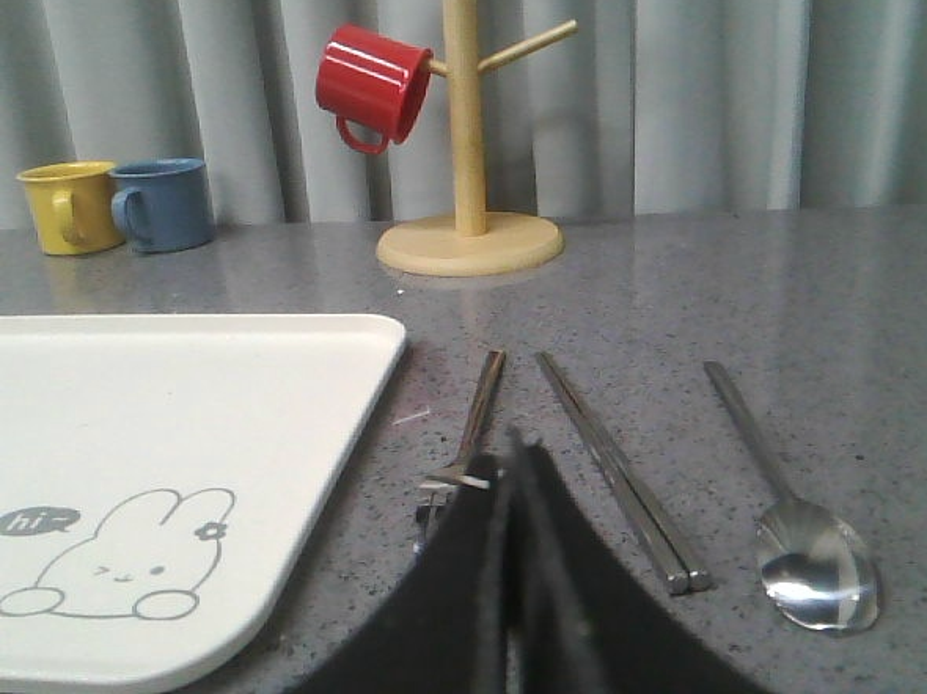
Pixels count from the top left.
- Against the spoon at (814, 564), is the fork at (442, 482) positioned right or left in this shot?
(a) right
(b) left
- (b)
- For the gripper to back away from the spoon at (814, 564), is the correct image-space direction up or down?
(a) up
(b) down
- (a)
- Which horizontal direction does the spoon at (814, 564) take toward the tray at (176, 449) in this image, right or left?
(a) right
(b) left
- (b)
